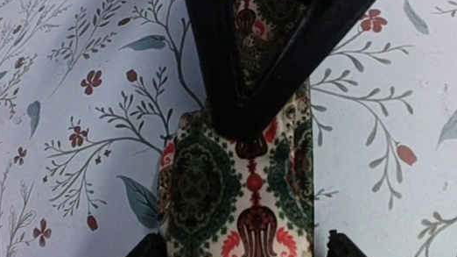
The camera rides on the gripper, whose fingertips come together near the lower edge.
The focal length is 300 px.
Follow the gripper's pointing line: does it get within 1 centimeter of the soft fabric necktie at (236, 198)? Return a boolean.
False

